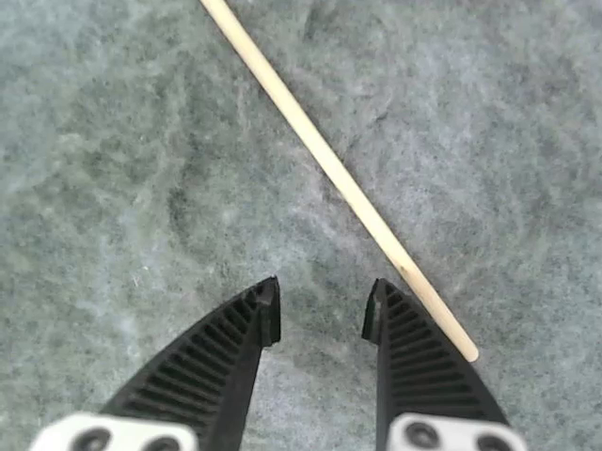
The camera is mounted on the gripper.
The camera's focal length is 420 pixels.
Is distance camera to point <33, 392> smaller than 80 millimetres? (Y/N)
N
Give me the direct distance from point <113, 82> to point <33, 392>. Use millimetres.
100 millimetres
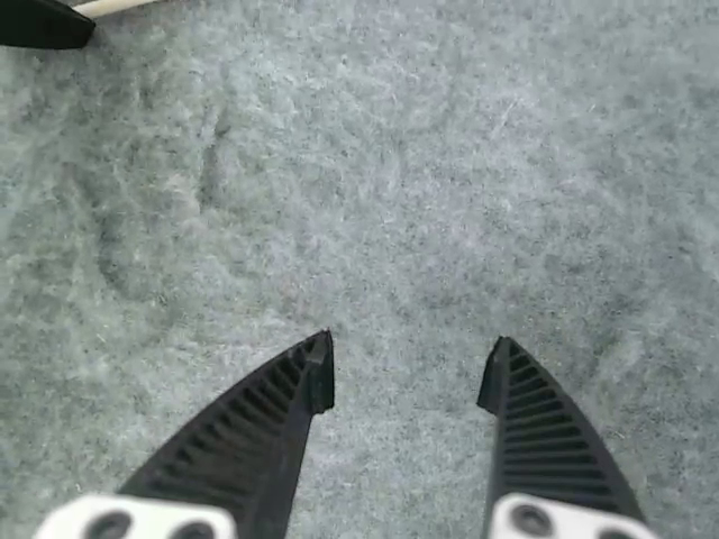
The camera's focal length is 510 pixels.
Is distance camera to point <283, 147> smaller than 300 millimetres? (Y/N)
Y
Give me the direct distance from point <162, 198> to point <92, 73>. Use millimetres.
62 millimetres
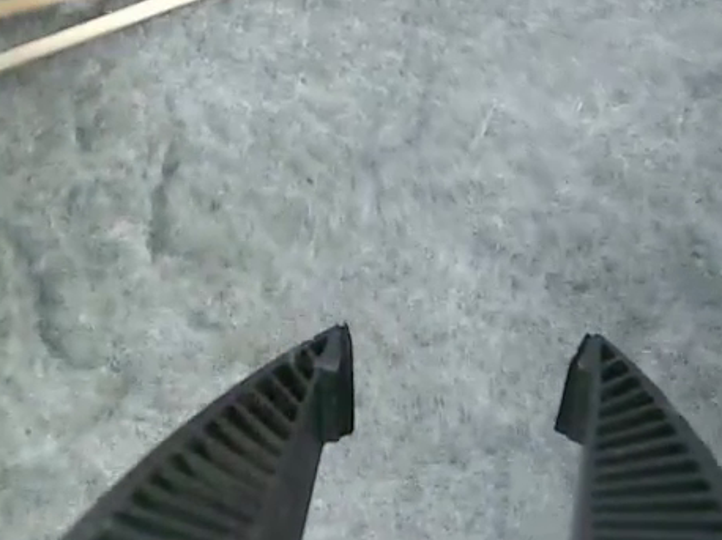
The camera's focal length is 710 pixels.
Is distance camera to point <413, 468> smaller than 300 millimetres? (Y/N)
Y
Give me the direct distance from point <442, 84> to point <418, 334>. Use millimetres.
91 millimetres
